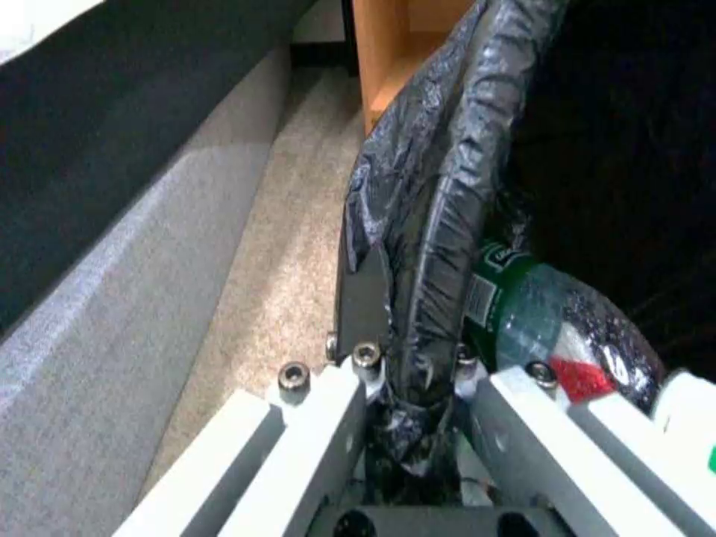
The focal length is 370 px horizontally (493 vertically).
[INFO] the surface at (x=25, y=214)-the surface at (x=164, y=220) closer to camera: surface at (x=25, y=214)
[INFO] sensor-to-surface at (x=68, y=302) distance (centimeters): 28.6
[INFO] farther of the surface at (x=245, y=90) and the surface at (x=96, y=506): surface at (x=245, y=90)
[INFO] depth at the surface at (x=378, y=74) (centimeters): 66.3
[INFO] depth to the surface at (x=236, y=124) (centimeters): 56.1
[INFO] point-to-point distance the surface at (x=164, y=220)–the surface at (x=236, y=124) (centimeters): 21.7
